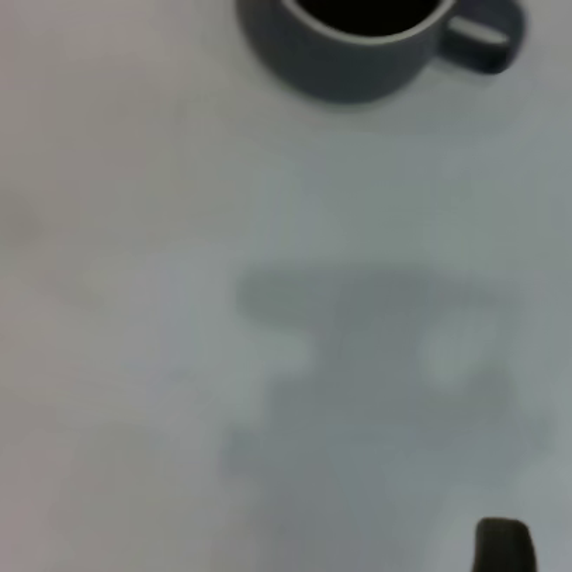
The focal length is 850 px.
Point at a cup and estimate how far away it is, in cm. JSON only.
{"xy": [342, 49], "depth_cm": 33.2}
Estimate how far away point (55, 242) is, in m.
0.384
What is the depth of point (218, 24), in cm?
39.8
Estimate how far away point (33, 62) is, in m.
0.380
